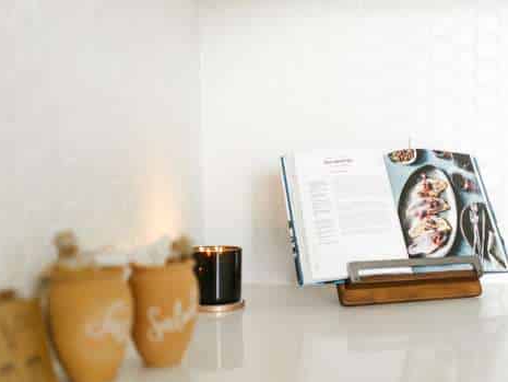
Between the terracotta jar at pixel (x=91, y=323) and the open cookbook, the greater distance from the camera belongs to the open cookbook.
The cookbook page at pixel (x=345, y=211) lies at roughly 5 feet from the camera.
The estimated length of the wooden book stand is 1 foot.
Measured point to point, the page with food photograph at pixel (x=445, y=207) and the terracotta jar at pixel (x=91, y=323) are 3 feet apart.
